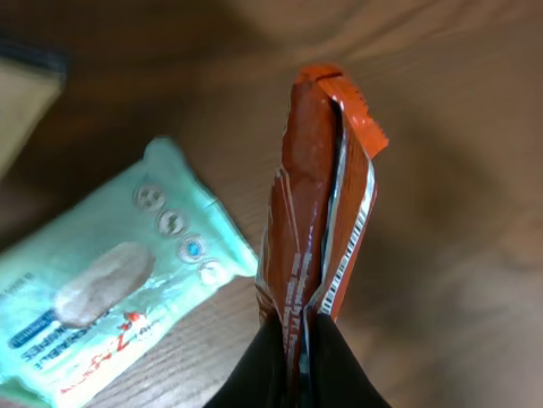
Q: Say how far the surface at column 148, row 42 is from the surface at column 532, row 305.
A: Approx. 354 millimetres
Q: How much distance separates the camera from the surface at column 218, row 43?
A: Approx. 200 millimetres
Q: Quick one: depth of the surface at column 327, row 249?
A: Approx. 98 millimetres
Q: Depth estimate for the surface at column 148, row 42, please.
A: Approx. 188 millimetres
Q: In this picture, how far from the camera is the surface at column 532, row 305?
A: Approx. 303 millimetres
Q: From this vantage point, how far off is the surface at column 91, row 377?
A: Approx. 164 millimetres
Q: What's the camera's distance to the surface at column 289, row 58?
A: Approx. 215 millimetres
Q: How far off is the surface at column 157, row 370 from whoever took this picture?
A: Approx. 193 millimetres
